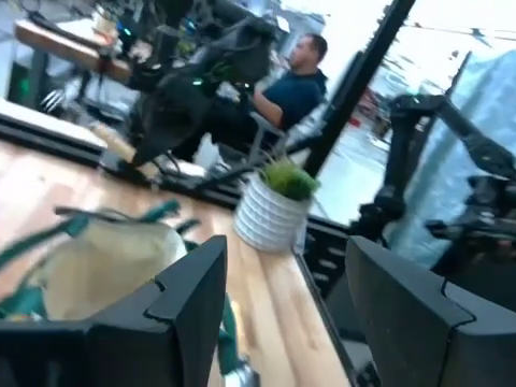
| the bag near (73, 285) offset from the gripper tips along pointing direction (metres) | 0.221 |
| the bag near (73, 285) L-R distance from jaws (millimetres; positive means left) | 208 |
